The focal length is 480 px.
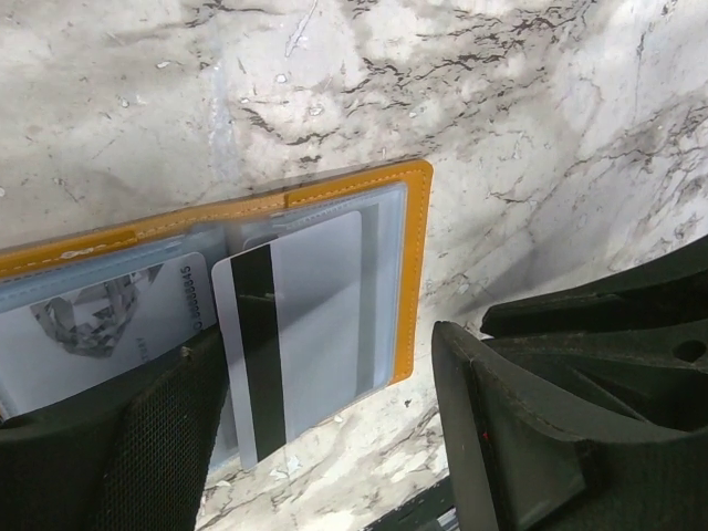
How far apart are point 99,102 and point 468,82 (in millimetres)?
117

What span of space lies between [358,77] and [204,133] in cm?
5.0

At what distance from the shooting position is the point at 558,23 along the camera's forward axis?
6.99 inches

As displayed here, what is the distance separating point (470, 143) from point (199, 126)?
10.2 cm

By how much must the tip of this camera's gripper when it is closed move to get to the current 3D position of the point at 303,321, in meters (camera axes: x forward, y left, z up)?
(0.013, 0.010, 0.002)

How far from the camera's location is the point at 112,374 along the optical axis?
5.36 inches

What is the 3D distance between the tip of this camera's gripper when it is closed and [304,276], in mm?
20

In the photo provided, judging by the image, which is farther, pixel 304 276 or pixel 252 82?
pixel 304 276

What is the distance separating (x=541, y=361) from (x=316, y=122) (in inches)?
5.12

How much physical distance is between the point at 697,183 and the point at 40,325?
360 millimetres

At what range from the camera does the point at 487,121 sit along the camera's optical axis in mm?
181

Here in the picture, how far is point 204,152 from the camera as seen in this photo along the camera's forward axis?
0.130 metres

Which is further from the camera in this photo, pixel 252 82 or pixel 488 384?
pixel 252 82

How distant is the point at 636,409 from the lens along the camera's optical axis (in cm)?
18.4

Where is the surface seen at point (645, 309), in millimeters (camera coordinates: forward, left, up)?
(185, -113, -17)

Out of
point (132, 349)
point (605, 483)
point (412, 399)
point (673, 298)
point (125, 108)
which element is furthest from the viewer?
point (412, 399)

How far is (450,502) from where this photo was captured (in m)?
0.333

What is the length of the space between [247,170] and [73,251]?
5.0 cm

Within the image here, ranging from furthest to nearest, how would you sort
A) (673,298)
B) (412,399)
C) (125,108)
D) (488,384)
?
(412,399), (673,298), (125,108), (488,384)

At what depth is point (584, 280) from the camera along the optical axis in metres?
0.284

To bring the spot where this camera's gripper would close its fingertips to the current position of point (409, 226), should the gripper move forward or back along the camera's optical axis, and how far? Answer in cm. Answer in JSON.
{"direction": "forward", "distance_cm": 3.0}

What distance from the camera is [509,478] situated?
0.079 metres

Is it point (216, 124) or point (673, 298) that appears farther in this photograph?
point (673, 298)

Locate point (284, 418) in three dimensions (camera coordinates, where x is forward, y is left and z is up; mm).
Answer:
(179, 26, -58)

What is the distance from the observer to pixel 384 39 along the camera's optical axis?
14.4 cm

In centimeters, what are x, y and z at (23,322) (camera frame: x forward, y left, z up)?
(11.9, 8.3, -1.4)

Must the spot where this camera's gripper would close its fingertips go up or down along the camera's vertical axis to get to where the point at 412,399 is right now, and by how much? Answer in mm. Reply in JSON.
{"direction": "down", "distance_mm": 48}
